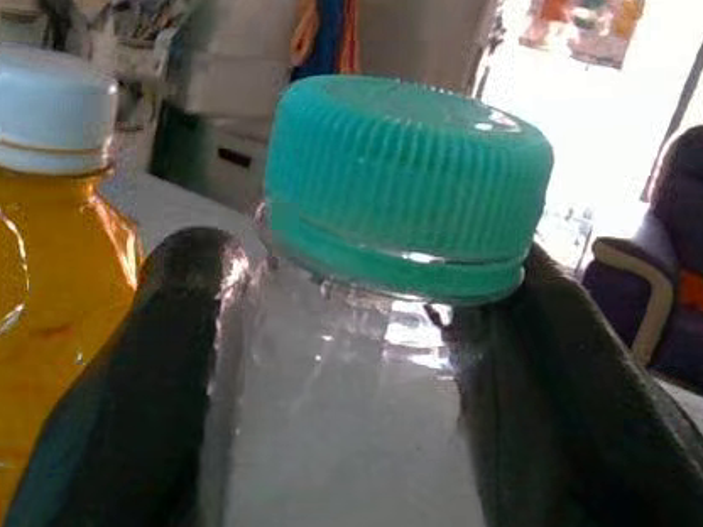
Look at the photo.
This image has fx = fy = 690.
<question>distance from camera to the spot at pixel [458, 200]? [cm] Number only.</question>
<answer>6.7</answer>
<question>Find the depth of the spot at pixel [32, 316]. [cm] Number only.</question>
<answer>12.8</answer>
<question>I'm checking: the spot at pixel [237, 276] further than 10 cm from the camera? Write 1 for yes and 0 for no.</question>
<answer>0</answer>
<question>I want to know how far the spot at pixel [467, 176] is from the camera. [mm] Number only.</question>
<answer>66</answer>
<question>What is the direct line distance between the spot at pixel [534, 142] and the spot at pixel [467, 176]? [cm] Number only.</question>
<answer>1.0</answer>
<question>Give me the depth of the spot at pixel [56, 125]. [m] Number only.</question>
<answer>0.125</answer>
